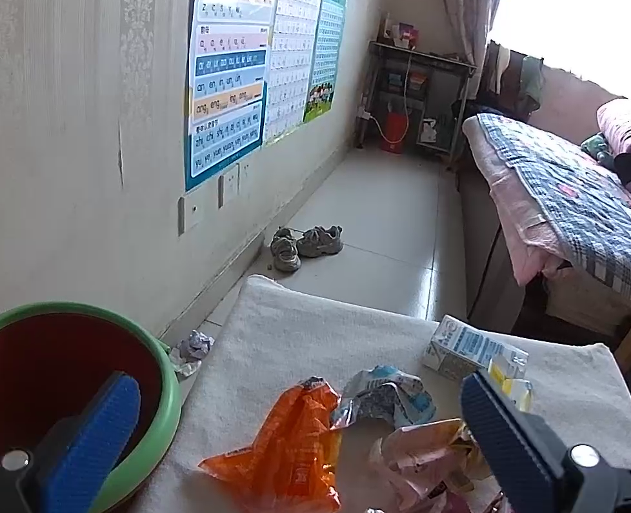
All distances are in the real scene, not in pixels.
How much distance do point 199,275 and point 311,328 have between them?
0.623 meters

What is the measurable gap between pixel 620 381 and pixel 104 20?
887 mm

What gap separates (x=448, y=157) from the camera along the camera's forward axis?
2.567 metres

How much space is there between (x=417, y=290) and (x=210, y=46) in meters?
0.987

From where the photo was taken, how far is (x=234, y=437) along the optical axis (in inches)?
12.22

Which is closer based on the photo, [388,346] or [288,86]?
[388,346]

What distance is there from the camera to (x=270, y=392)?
35.8cm

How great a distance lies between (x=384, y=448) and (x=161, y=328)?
712mm

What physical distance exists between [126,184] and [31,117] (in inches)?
9.55

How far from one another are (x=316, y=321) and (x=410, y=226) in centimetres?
134.6

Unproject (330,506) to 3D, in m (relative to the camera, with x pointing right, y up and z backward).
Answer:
(0.011, -0.170, -0.232)

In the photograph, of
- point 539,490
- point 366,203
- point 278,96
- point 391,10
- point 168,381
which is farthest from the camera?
point 391,10

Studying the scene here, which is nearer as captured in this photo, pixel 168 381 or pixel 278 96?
pixel 168 381

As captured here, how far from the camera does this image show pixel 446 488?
0.274 meters

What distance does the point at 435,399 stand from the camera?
37.6 centimetres

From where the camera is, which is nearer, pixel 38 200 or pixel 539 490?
pixel 539 490

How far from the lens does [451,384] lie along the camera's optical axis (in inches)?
15.57

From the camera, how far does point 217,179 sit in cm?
94.0

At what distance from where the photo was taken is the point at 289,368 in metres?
0.387

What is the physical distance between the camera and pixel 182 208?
2.707 feet

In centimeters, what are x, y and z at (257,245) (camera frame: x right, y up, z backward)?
(-19.4, 3.7, -132.7)

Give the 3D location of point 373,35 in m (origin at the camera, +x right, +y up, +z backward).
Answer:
(0.383, 1.437, -2.282)

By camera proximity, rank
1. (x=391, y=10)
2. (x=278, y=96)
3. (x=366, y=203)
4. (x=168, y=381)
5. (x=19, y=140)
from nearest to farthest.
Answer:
(x=168, y=381) → (x=19, y=140) → (x=278, y=96) → (x=366, y=203) → (x=391, y=10)
